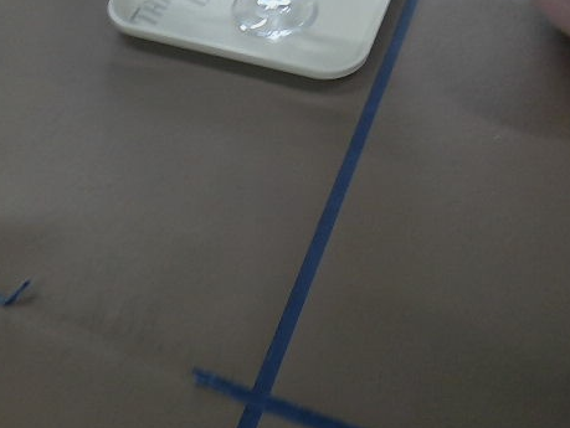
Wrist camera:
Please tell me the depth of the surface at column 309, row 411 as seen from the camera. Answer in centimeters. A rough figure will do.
31

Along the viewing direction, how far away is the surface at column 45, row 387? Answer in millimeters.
321

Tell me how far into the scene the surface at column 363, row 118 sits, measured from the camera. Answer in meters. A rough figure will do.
0.42

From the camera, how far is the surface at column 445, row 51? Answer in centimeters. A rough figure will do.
46

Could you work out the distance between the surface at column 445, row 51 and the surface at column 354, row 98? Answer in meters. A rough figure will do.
0.09

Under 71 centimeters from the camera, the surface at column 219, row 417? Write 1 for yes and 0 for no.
1

